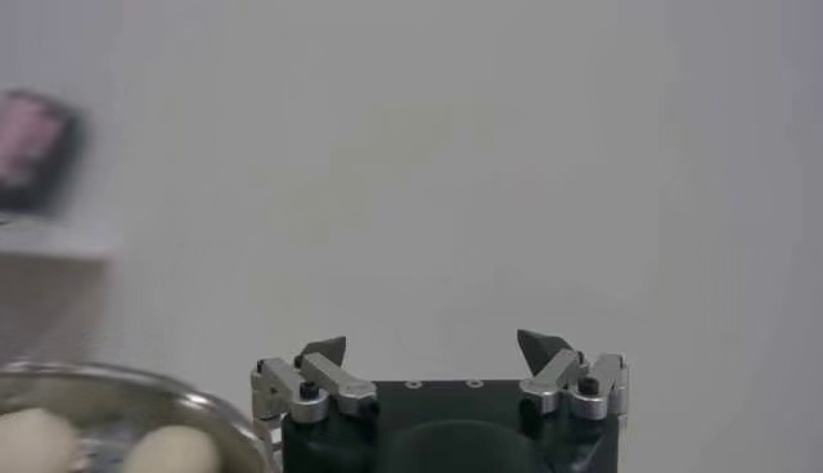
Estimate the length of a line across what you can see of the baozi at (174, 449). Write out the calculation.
Real size ≈ 7.1 cm
Opposite edges: (134, 449), (217, 449)
Size in pixels = 217 − 134 = 83 px
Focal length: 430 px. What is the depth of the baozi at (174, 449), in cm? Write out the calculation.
Depth = focal length × real size ÷ size in pixels = 430 × 7.1 ÷ 83 = 36.8 cm
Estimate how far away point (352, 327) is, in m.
0.62
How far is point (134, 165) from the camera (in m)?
0.89
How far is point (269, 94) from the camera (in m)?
0.78
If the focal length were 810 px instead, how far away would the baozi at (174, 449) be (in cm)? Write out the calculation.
Depth = focal length × real size ÷ size in pixels = 810 × 7.1 ÷ 83 = 69.3 cm
